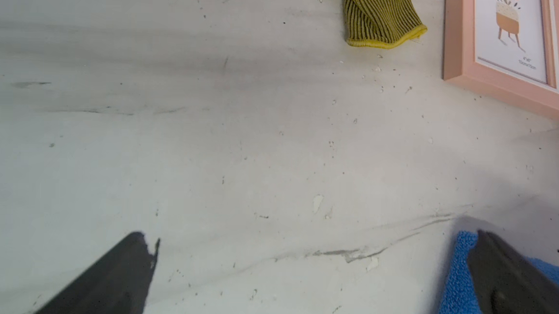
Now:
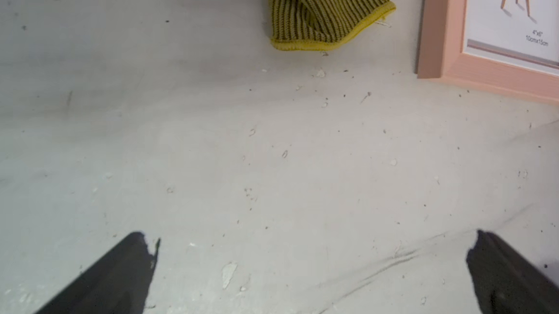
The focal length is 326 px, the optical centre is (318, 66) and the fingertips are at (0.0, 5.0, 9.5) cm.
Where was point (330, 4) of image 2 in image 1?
[386, 20]
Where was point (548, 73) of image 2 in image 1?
[538, 86]
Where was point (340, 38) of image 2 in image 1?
[393, 41]
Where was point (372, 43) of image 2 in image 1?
[412, 54]
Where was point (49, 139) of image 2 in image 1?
[212, 86]
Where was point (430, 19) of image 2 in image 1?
[450, 40]
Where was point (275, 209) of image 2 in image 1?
[349, 160]
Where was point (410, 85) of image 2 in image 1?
[439, 86]
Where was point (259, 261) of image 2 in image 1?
[338, 198]
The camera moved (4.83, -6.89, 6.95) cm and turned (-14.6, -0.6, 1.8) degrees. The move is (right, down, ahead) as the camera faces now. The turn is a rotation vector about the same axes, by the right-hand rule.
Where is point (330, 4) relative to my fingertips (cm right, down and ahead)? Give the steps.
Match in image 1: (386, 20)
Lens distortion: small
Without the rotation = (386, 20) rotated by (14.6, 0.6, -1.8) degrees = (392, -73)
Disparity in y = -73 − 4 = -77 px
Pixels from centre = -73 − 66 = -139 px
Depth = (focal length × move down − pixels from centre × move ahead) / disparity = (326 × (-6.89) − (-139) × 6.95) / (-77) = (-2246.14 − (-966.05)) / (-77) = -1280.09 / (-77) = 16.6 cm
Right of the camera ≈ 0.6 cm
Down from the camera ≈ -2.9 cm
Offset = (right, down, depth) − fingertips = (0.6, -2.9, 16.6) − (0.0, 5.0, 9.5) = (0.6, -7.9, 7.1) cm
Would the fingertips close on that exact spot? no
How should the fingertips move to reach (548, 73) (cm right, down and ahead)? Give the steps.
Match in image 1: (538, 86)
Lens distortion: small
Without the rotation = (538, 86) rotated by (14.6, 0.6, -1.8) degrees = (547, -5)
Disparity in y = -5 − 73 = -78 px
Pixels from centre = -5 − 66 = -71 px
Depth = (focal length × move down − pixels from centre × move ahead) / disparity = (326 × (-6.89) − (-71) × 6.95) / (-78) = (-2246.14 − (-493.45)) / (-78) = -1752.69 / (-78) = 22.5 cm
Right of the camera = (x − centre x) × depth / focal length = (548 − 318) × 22.5 / 326 = 15.9 cm
Down from the camera = (y − centre y) × depth / focal length = (73 − 66) × 22.5 / 326 = 0.5 cm
Offset = (right, down, depth) − fingertips = (15.9, 0.5, 22.5) − (0.0, 5.0, 9.5) = (15.9, -4.5, 13.0) cm
Would the fingertips close on that exact spot? no
